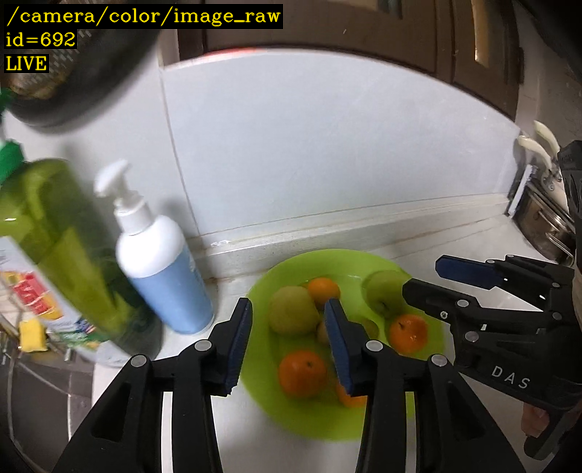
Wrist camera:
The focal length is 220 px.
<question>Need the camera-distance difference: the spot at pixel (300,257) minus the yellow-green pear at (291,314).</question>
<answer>8.4 centimetres behind.</answer>
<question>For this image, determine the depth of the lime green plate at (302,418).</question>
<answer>Roughly 14.4 centimetres from the viewpoint.</answer>
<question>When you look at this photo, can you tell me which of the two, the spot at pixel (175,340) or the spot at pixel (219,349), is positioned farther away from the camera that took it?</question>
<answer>Farther: the spot at pixel (175,340)</answer>
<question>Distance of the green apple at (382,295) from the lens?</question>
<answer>Maybe 20.4 centimetres.</answer>
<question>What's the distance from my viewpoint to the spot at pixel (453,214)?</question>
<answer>Close to 32.1 centimetres.</answer>
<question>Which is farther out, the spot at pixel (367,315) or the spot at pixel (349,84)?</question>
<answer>I think the spot at pixel (367,315).</answer>
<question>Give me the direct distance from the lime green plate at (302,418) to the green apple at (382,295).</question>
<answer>Straight line: 13.8 centimetres.</answer>
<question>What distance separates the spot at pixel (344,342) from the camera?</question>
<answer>Close to 8.2 centimetres.</answer>
